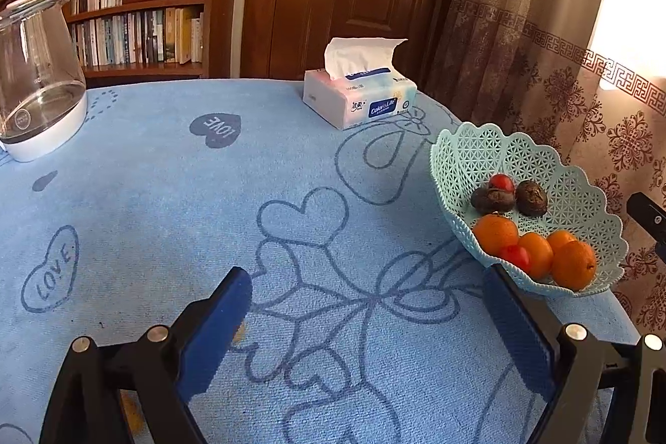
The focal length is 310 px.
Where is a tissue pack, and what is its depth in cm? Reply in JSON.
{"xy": [359, 87], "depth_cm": 35.3}
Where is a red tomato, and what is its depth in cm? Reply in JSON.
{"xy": [515, 255], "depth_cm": 20.3}
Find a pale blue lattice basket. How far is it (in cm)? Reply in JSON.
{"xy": [468, 156], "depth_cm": 31.3}
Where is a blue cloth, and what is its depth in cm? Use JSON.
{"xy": [370, 380], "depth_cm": 15.0}
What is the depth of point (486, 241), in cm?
22.5
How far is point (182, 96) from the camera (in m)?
0.35
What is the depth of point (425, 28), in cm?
113.2
